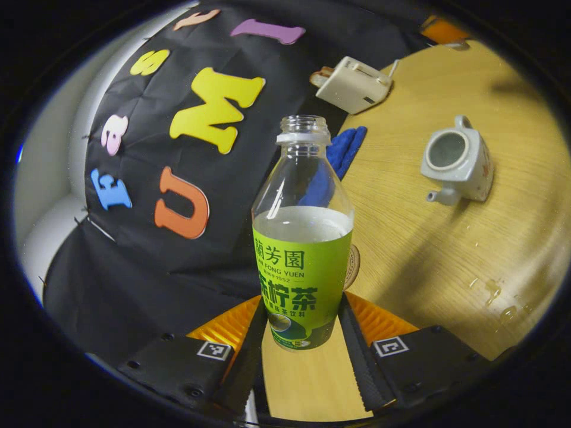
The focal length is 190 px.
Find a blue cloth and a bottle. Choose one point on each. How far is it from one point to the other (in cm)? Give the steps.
Blue cloth: at (342, 149), depth ≈ 42.5 cm
Bottle: at (303, 211), depth ≈ 8.7 cm
Difference in the image plane ≈ 21.2 cm
Depth difference = 42.5 − 8.7 = 33.8 cm
Distance = √(difference in the image plane² + depth difference²) = √(21.2² + 33.8²) = 39.9 cm
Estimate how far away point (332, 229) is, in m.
0.088
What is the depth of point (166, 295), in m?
0.650
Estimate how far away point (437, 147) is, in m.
0.110
